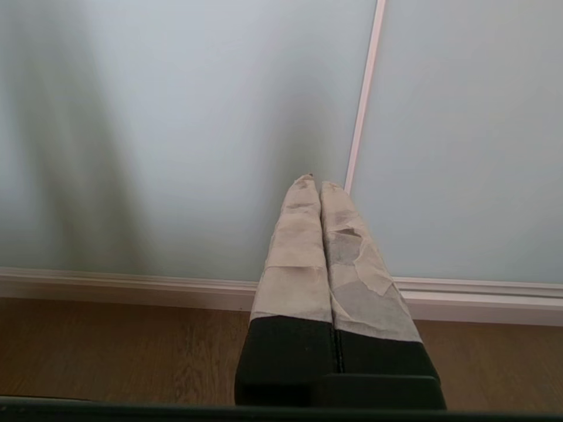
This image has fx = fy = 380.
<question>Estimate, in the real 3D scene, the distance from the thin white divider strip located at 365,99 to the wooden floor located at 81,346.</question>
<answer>76.5 centimeters.</answer>
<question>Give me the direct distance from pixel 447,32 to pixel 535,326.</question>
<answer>77.6 centimeters.</answer>
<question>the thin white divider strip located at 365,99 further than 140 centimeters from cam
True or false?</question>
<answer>False.</answer>
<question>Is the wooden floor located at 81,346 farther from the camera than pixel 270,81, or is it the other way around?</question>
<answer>The wooden floor located at 81,346.</answer>
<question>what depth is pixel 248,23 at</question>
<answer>55.4 centimeters.</answer>
